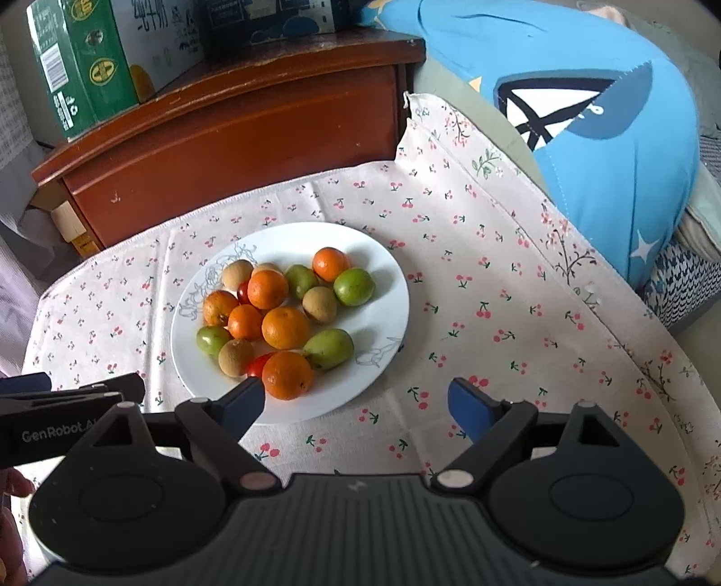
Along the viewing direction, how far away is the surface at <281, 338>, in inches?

about 9.5 inches

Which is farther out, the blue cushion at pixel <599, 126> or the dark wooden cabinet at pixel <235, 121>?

the dark wooden cabinet

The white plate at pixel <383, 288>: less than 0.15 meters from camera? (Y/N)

N

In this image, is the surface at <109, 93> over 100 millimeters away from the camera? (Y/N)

Y

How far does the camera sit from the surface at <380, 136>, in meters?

about 0.391 meters

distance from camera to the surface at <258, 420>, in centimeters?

about 21.3 centimeters

